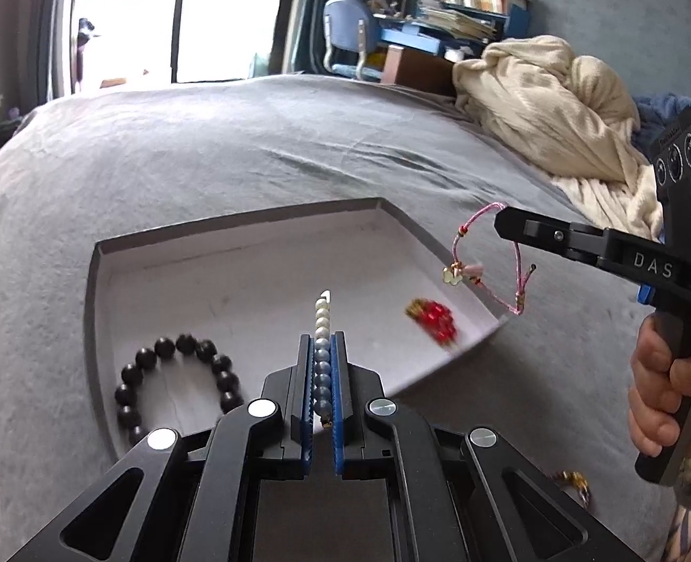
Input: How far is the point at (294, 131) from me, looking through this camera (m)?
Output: 0.556 m
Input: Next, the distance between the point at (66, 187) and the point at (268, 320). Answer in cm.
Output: 34.2 cm
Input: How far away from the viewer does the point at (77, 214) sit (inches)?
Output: 10.4 in
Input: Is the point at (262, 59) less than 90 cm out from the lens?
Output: no
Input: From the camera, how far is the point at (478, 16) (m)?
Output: 1.204 m
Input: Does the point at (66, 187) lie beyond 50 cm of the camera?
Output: no
